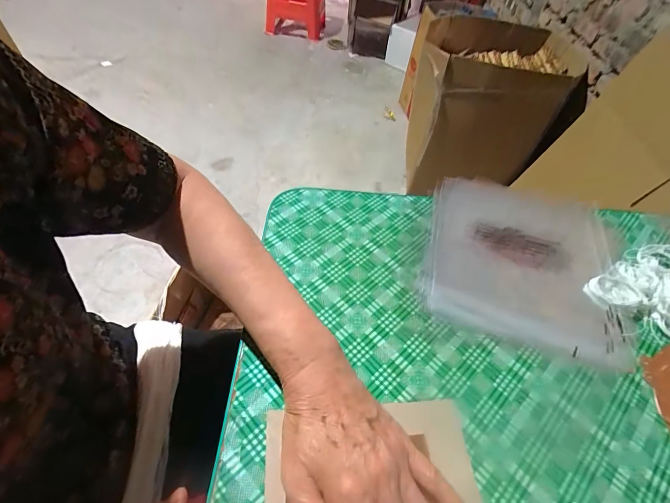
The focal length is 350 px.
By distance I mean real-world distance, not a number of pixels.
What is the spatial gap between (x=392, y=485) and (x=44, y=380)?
23.0 centimetres

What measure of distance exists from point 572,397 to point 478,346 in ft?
0.30

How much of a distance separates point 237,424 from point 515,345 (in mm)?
273

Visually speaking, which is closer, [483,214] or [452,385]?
[452,385]

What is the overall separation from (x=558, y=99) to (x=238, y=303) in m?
1.34

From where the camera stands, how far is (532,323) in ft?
1.20

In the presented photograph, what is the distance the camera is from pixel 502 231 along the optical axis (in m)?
0.43

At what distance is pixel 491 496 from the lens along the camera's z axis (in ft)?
0.89

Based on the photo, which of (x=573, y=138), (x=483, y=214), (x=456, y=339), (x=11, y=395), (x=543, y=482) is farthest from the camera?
(x=573, y=138)

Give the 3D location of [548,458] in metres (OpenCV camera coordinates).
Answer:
(0.179, 0.173, 0.290)

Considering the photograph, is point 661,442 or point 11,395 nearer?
point 11,395

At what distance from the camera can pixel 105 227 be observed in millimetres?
276

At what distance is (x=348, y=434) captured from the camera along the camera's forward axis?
0.794 ft

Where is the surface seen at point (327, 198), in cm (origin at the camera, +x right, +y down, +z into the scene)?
(-1.0, -6.9, 45.1)

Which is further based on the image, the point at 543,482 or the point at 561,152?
the point at 561,152

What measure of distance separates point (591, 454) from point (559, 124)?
4.385 feet

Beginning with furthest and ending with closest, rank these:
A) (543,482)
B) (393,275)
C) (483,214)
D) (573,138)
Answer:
(573,138), (483,214), (393,275), (543,482)

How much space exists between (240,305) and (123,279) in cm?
103.7

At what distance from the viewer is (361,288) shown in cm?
37.4

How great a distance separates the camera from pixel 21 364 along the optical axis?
0.623ft

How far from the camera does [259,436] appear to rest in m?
0.28

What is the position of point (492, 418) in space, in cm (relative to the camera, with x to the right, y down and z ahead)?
(14.0, 14.8, 30.6)

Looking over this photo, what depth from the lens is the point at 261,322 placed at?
0.28m
